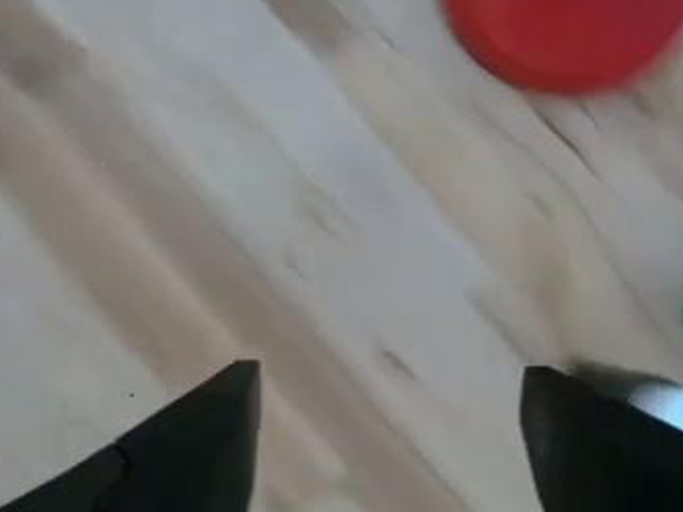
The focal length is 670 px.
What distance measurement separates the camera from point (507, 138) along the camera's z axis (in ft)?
1.233

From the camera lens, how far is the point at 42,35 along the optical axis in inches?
14.12

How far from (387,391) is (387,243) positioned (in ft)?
0.265

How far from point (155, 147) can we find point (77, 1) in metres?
0.090

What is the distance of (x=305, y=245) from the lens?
36.3 cm

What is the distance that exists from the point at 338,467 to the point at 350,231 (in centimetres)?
12.8

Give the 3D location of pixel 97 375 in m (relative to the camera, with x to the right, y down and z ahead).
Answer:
(-0.129, 0.063, 0.349)

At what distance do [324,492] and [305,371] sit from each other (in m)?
0.066

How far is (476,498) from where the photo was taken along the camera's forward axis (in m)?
0.362

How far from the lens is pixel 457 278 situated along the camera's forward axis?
1.210 ft

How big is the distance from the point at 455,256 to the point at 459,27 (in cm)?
12.5

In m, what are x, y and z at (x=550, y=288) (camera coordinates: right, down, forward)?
(0.116, 0.019, 0.373)

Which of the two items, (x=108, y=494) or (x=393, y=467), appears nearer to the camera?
(x=108, y=494)

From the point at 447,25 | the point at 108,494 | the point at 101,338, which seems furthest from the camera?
the point at 447,25

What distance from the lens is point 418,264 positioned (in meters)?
0.367

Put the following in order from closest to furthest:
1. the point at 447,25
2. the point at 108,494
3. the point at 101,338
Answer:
the point at 108,494
the point at 101,338
the point at 447,25

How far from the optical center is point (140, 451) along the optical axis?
72 millimetres

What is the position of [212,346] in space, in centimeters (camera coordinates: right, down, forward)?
(-6.9, 4.9, 35.5)

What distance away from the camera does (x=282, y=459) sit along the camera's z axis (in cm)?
35.5

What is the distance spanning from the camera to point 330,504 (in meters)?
0.355

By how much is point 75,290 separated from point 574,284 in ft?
0.895

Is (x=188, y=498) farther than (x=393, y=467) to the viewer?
No

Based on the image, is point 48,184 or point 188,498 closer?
point 188,498
